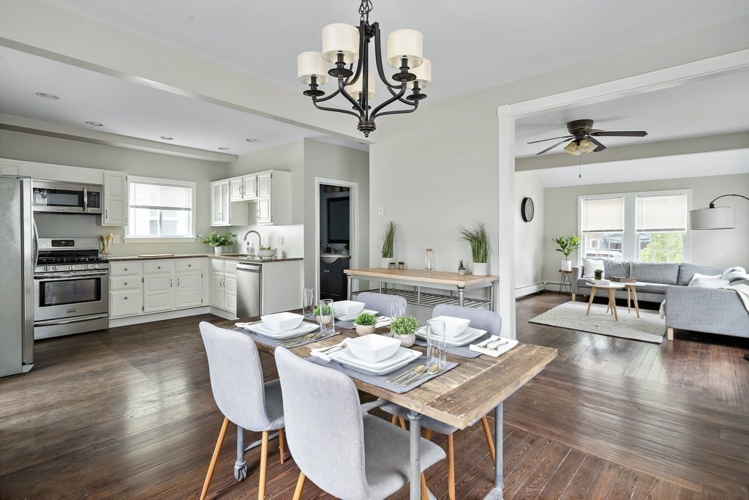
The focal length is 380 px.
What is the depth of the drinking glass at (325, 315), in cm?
192.9
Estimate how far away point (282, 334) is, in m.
1.938
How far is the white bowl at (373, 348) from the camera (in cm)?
149.1
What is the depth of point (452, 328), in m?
1.813
